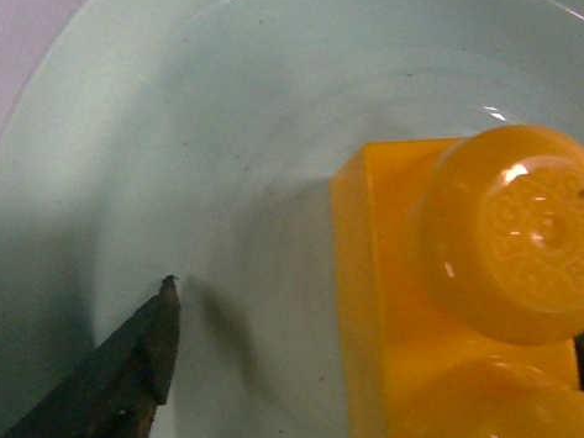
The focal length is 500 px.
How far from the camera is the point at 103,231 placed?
9.9cm

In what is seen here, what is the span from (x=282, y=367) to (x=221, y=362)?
0.041 feet

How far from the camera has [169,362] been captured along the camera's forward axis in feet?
0.322

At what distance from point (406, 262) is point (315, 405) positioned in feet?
0.154

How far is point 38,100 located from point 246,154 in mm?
41

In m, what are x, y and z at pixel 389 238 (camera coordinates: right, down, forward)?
(0.014, 0.003, 0.073)

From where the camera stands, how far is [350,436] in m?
0.102

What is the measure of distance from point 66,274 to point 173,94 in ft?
0.137

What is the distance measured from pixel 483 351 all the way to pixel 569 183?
0.085ft

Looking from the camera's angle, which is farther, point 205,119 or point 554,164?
point 205,119

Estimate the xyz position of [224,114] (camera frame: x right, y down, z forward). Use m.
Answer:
(-0.015, -0.023, 0.107)

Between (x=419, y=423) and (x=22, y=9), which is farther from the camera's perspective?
(x=22, y=9)

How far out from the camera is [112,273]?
100 mm

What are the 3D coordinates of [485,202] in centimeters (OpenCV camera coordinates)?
(2.4, -0.2, 6.1)

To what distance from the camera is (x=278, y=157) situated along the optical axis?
10.8 centimetres

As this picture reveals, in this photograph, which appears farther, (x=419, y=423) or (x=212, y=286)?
(x=212, y=286)

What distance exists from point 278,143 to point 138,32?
3.6 centimetres

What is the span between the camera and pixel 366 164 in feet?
0.246

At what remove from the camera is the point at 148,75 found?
10.1cm

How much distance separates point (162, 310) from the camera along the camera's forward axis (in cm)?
9.3

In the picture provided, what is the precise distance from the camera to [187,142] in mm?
105
